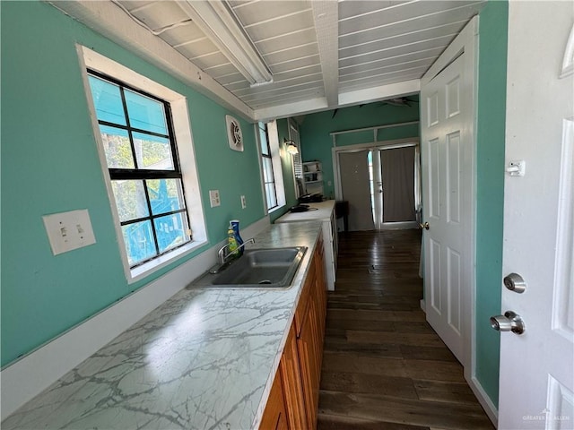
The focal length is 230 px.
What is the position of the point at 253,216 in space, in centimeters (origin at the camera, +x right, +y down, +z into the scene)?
(-33, 1, 228)

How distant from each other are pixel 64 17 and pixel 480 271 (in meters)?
2.12

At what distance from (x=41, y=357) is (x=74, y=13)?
3.62ft

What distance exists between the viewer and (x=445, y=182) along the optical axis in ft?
5.08

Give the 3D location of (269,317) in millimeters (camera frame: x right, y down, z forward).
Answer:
(-65, 384, 857)

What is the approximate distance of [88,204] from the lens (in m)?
0.81

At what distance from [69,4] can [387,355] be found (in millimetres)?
2458

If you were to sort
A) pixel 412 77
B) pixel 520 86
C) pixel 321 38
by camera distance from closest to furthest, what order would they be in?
pixel 520 86 → pixel 321 38 → pixel 412 77

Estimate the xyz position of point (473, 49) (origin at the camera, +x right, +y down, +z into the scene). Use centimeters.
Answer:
(93, -82, 114)

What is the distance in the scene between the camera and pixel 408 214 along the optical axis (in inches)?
209

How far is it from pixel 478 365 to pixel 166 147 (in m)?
2.24

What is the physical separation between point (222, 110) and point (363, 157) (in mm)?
4225

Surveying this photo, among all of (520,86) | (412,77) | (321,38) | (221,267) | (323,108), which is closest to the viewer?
(520,86)

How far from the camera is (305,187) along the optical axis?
18.1ft

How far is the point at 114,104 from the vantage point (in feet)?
3.51

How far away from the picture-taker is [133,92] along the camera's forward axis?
3.84 feet

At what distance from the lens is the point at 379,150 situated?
17.1ft

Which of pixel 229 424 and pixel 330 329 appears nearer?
pixel 229 424

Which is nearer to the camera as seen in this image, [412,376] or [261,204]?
[412,376]

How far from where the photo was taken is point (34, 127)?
0.67m

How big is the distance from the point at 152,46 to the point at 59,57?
0.42m

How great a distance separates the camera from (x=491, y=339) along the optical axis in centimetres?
120
